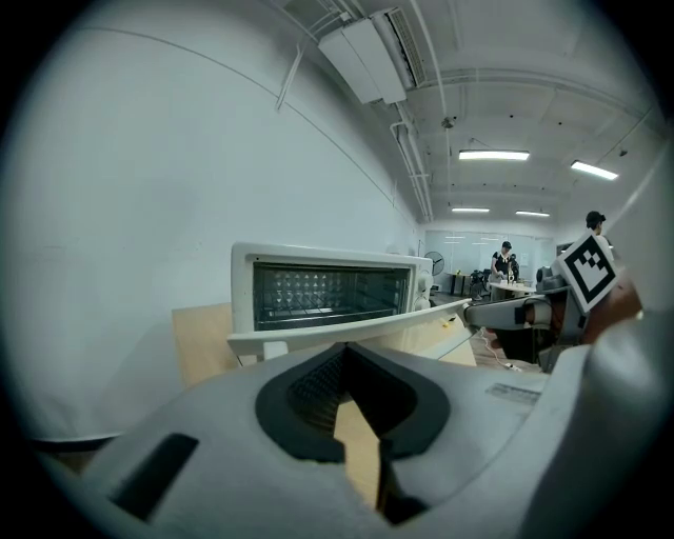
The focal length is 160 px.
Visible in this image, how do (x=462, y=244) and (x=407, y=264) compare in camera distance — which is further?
(x=462, y=244)

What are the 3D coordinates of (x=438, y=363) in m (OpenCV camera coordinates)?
(0.050, 0.050, 0.067)

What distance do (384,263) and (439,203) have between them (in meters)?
6.45

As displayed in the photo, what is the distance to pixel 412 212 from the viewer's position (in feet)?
14.71

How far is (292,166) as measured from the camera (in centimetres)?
98.8

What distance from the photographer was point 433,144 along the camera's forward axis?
269.7 centimetres

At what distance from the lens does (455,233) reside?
491.8cm

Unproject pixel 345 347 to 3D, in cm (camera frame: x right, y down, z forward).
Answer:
(0.3, 5.2, 9.5)

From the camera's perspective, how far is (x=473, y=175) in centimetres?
337.5

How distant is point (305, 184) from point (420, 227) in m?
5.43

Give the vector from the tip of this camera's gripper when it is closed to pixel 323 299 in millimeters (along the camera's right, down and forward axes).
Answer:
(-64, 53, 401)

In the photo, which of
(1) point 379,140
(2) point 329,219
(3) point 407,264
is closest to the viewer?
(3) point 407,264

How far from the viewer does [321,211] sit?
4.250 feet

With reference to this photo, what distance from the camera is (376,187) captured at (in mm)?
2205

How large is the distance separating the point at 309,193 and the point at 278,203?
0.997 feet

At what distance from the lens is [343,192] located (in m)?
1.53

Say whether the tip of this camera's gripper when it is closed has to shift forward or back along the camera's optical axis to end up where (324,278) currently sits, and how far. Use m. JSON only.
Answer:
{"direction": "forward", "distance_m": 0.395}

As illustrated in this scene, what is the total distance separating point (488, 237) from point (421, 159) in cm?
441.0

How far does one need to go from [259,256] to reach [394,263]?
0.24 metres

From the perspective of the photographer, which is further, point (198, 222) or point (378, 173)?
point (378, 173)

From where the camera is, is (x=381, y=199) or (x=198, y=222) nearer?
(x=198, y=222)

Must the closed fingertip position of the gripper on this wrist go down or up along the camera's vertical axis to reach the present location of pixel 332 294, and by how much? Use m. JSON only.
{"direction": "down", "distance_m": 0.037}

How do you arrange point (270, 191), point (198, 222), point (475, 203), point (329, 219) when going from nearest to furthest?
1. point (198, 222)
2. point (270, 191)
3. point (329, 219)
4. point (475, 203)

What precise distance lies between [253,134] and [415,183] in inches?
126.57

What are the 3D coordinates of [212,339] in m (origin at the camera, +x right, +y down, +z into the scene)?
(-0.376, 0.212, 0.368)

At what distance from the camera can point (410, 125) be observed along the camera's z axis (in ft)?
5.33

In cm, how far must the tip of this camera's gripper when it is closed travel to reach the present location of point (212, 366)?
37.0
